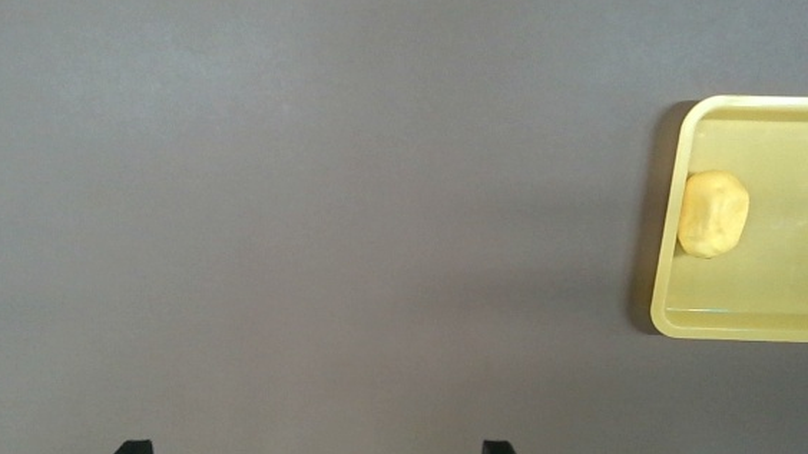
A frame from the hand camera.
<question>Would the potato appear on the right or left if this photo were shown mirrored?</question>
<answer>Left</answer>
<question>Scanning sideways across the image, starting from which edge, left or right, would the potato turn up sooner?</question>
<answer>Right</answer>
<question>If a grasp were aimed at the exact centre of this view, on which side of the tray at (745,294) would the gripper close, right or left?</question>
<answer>Left</answer>
